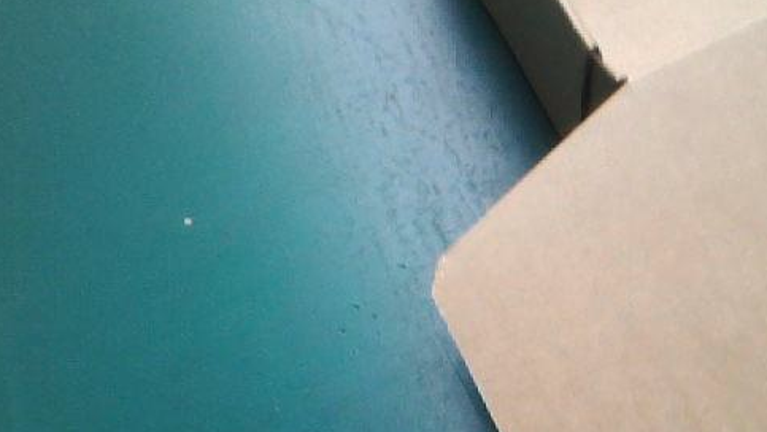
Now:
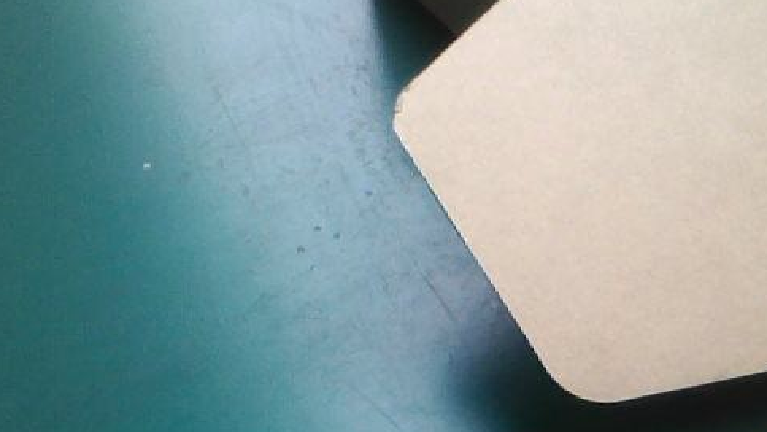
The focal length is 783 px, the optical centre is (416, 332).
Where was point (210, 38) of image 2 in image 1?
[233, 40]
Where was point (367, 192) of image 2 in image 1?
[401, 265]
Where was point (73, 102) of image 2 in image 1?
[107, 128]
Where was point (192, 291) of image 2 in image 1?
[249, 373]
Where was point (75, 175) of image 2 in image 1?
[124, 227]
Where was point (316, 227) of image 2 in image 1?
[356, 306]
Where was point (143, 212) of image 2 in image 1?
[194, 277]
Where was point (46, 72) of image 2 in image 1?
[73, 82]
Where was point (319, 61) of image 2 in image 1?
[348, 80]
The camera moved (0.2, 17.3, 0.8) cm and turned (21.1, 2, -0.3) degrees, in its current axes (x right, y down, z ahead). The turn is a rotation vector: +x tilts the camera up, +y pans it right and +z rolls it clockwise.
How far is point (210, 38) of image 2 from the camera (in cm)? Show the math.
Same point in image 1: (233, 40)
Lens distortion: small
Without the rotation = (233, 40) rotated by (-21.1, -2, 0.3) degrees = (217, 339)
Parallax in y = 339 − 38 = 301 px
Pixels from centre = 339 − 332 = 7 px
Depth = (focal length × move down − pixels from centre × move ahead) / parallax = (783 × 17.3 − 7 × 0.8) / 301 = (13545.9 − 5.6) / 301 = 13540.3 / 301 = 45.0 cm
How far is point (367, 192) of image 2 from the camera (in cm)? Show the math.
Same point in image 1: (401, 265)
Lens distortion: small
Without the rotation = (401, 265) rotated by (-21.1, -2, 0.3) degrees = (372, 560)
Parallax in y = 560 − 192 = 368 px
Pixels from centre = 560 − 332 = 228 px
Depth = (focal length × move down − pixels from centre × move ahead) / parallax = (783 × 17.3 − 228 × 0.8) / 368 = (13545.9 − 182.4) / 368 = 13363.5 / 368 = 36.3 cm
